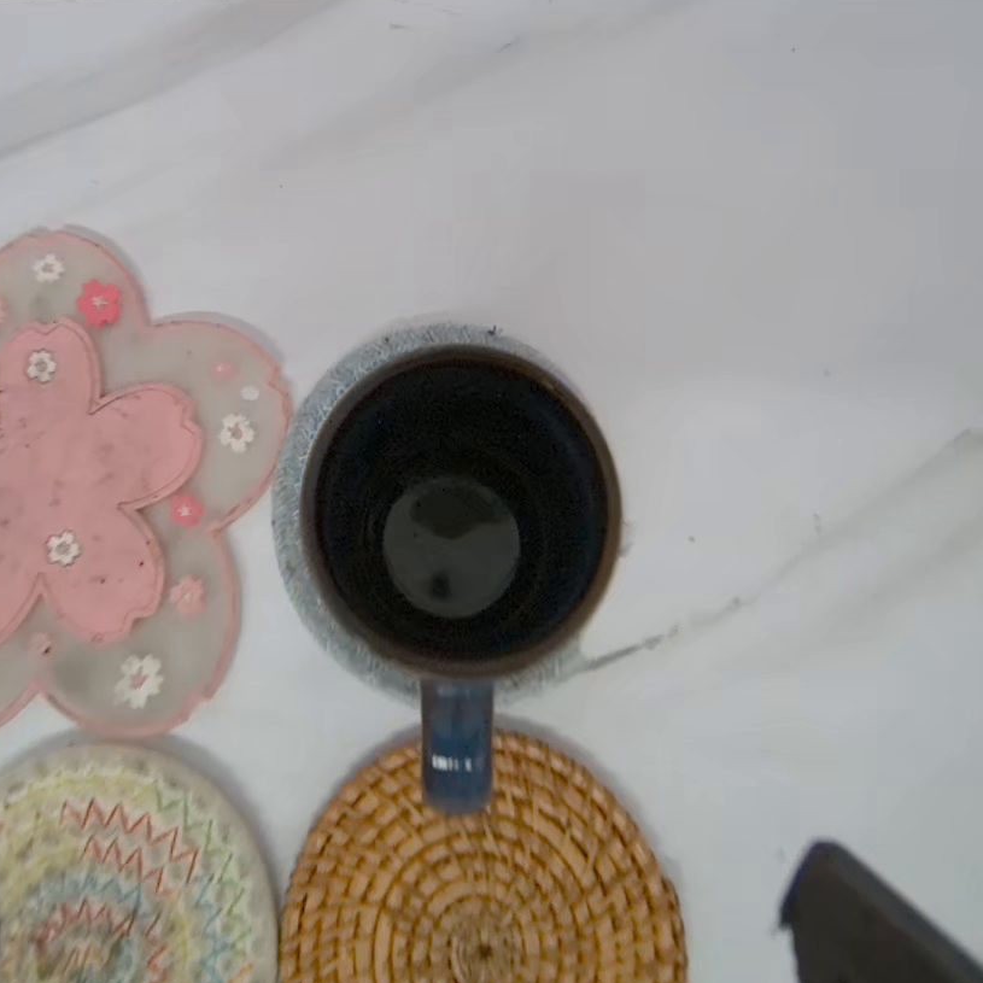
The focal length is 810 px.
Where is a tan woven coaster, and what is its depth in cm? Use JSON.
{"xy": [481, 958], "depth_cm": 21.6}
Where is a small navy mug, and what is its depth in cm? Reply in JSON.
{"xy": [473, 420], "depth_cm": 19.5}
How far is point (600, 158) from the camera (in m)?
0.271
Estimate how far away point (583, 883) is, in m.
0.217
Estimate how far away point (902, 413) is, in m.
0.247
